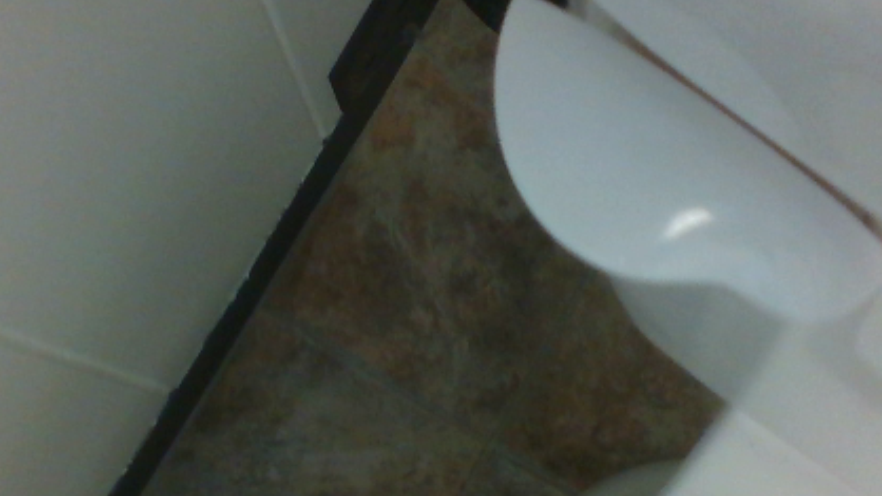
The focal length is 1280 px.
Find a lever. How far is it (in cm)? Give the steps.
Pixel: (667, 174)
Endpoints: (494, 80), (847, 315)
Size in the image = sqrt((847 - 494)^2 + (315 - 80)^2) = 424 px
Real size ≈ 6.6 cm
Distance = focal length * real size / size in the image = 1280 * 6.6 / 424 = 19.9 cm
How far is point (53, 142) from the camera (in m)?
0.44
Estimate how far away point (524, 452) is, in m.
0.81
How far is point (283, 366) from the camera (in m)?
0.82
